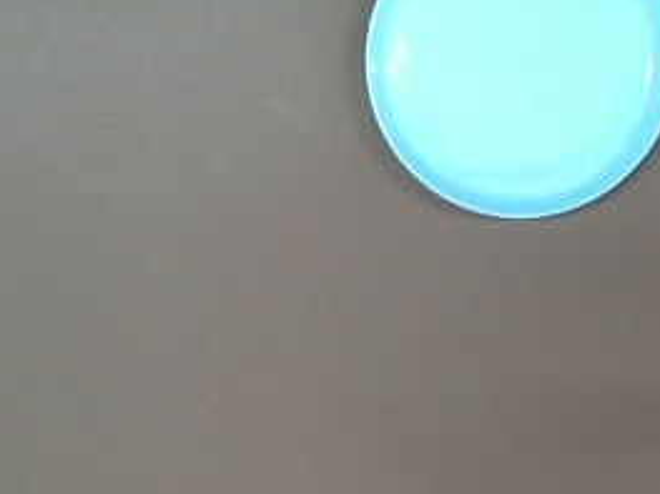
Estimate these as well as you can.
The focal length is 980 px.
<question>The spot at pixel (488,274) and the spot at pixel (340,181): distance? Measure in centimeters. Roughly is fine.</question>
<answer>11 centimetres.</answer>
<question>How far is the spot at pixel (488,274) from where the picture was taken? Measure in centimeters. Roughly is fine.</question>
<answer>61 centimetres.</answer>
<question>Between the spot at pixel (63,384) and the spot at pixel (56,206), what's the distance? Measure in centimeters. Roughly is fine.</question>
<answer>12 centimetres.</answer>
